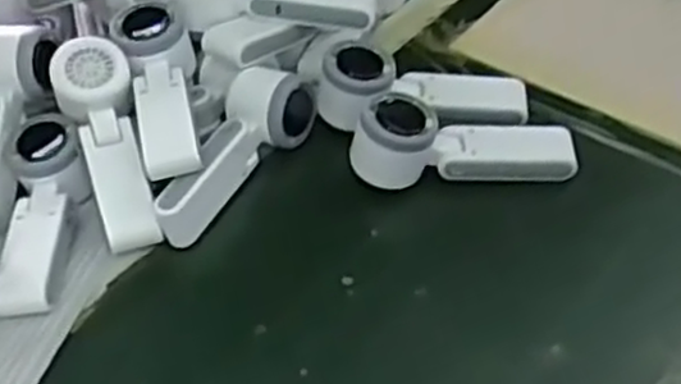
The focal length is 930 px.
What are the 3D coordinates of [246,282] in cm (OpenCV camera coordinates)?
(-6.7, 6.4, 66.2)

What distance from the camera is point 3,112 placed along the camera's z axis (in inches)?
28.54

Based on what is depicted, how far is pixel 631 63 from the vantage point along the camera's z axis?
90.8 cm

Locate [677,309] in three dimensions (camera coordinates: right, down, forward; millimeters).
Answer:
(227, 79, 614)

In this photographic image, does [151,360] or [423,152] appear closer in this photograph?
[151,360]

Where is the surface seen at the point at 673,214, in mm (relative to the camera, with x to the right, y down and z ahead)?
(237, 16, 651)

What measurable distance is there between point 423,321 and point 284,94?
21.0 cm

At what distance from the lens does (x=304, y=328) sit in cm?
62.8

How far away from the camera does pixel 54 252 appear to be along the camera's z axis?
67.5cm

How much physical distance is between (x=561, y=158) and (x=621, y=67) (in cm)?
26.9

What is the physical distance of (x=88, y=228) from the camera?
700mm

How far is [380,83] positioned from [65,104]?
9.57 inches

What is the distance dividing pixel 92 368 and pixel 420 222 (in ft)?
0.824

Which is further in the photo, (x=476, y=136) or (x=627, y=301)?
(x=476, y=136)

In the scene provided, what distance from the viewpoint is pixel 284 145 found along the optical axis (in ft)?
2.417

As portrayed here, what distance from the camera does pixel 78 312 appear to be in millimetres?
646

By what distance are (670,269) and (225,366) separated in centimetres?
30.9

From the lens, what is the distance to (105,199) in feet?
2.247

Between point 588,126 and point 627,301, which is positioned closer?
point 627,301

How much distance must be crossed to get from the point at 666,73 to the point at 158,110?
49.1 centimetres

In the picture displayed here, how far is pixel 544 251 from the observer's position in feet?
2.173
